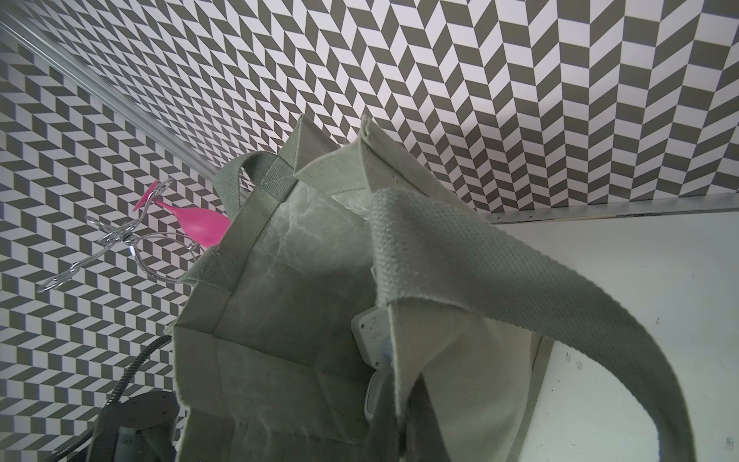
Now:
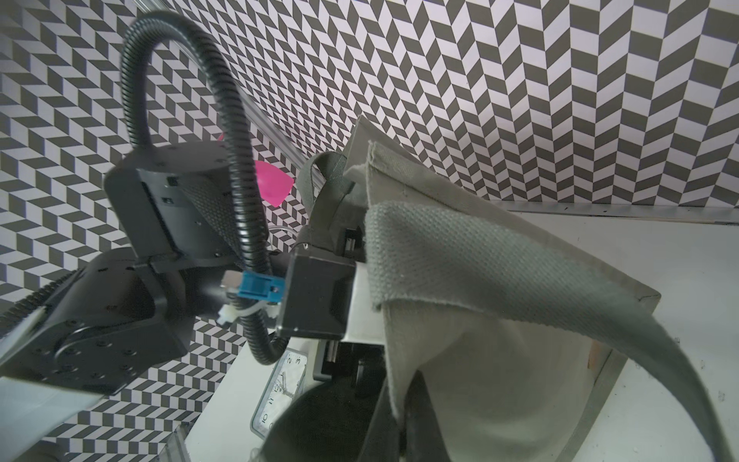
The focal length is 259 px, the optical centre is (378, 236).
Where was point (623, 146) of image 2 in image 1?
[530, 157]
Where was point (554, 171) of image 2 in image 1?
[480, 184]
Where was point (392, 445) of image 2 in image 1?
on the gripper
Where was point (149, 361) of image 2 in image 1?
moved
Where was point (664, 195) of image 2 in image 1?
[574, 197]
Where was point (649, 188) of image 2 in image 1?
[561, 192]
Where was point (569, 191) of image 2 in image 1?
[498, 201]
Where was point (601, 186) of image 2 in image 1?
[522, 194]
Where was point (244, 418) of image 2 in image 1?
out of view
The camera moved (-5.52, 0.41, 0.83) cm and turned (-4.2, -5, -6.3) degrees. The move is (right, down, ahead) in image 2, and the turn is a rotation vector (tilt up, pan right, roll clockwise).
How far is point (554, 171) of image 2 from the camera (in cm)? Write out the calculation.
In image 1: (480, 184)
Lens distortion: small
With the camera's turn undone = (480, 184) rotated by (4.2, 5, 6.3) degrees = (516, 175)
Shift in x = 516 − 554 = -38 px
Pixels from centre = 516 − 378 = 138 px
Depth = (focal length × move right − pixels from centre × move ahead) ÷ shift = (259 × (-5.52) − 138 × 0.83) ÷ (-38) = (-1429.68 − 114.54) ÷ (-38) = -1544.22 ÷ (-38) = 40.6 cm
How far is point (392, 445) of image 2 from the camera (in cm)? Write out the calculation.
In image 1: it moves with the camera, so can't triangulate
Depth ≈ 6.1 cm
